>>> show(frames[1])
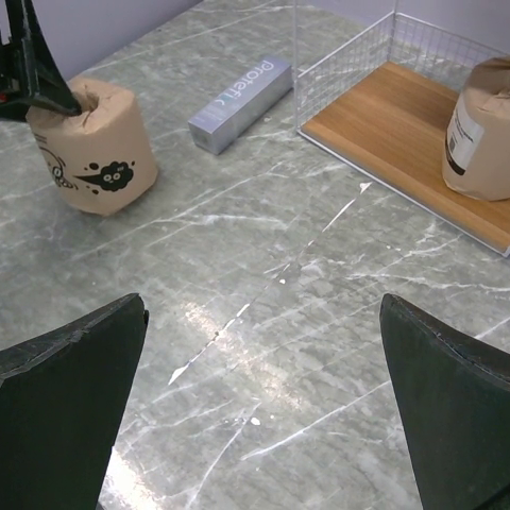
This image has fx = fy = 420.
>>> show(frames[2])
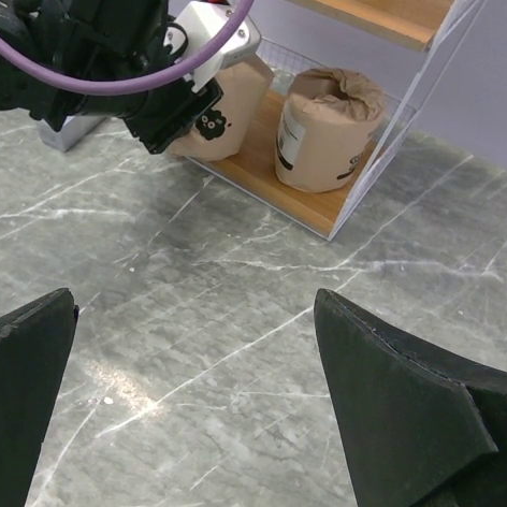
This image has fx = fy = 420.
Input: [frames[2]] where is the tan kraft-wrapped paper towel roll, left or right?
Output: right
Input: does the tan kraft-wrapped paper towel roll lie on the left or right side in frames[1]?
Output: left
